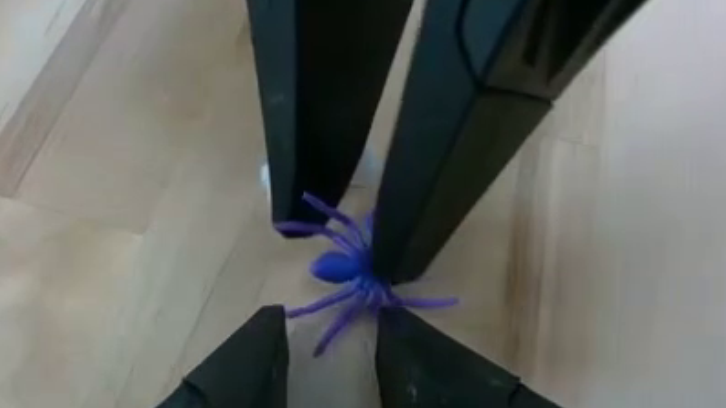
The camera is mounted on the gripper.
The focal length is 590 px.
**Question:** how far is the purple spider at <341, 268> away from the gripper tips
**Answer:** 1.2 cm

